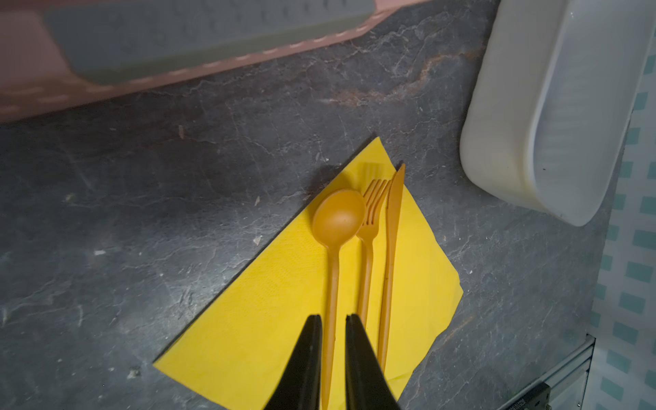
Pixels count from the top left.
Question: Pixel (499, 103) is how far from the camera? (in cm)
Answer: About 18.1 cm

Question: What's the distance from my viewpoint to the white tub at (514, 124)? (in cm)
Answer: About 16.6 cm

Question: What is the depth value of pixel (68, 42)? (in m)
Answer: About 0.045 m

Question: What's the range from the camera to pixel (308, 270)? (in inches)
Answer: About 6.6 in

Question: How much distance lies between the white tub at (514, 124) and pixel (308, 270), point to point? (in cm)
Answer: About 17.9 cm

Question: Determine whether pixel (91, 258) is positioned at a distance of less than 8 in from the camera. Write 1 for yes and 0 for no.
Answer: 1

